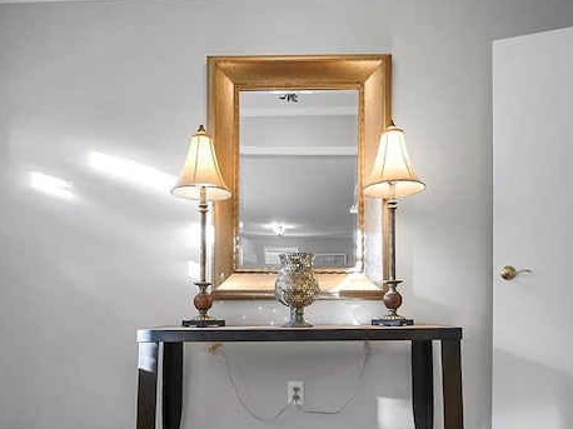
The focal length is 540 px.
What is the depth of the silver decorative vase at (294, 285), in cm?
224.2
